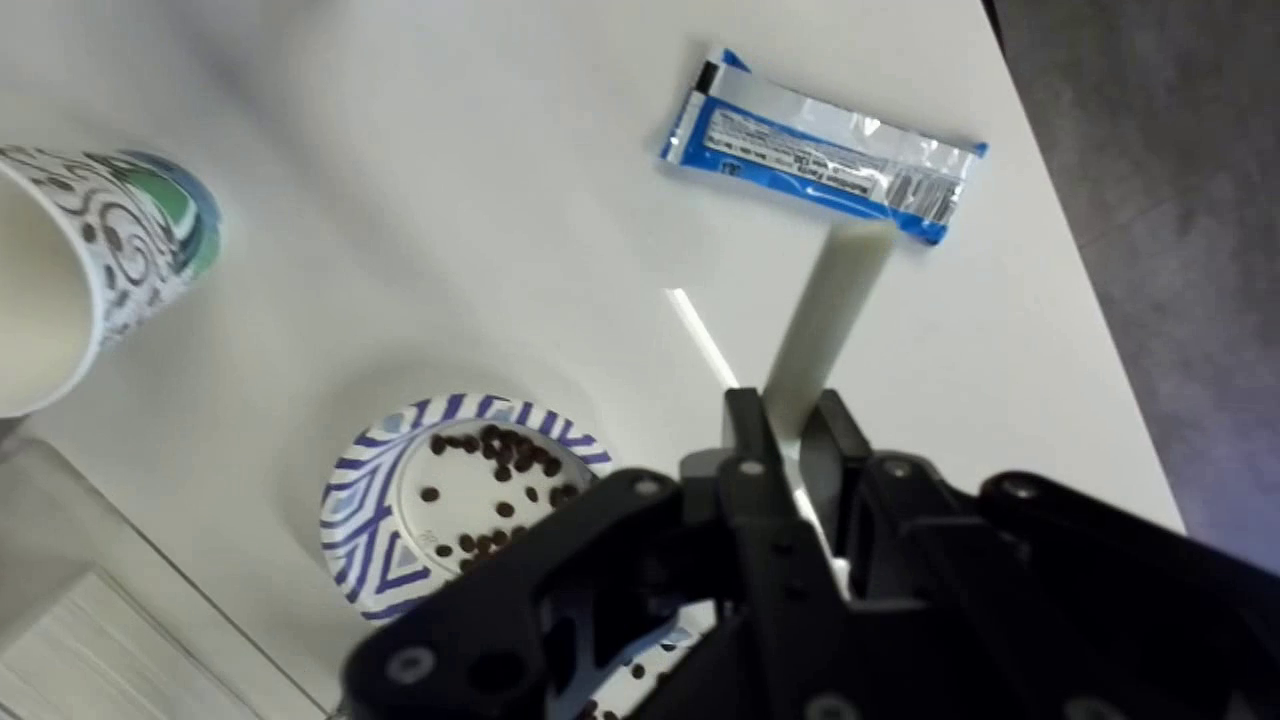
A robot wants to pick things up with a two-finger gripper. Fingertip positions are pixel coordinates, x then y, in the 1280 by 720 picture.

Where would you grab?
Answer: [[363, 393], [432, 456]]

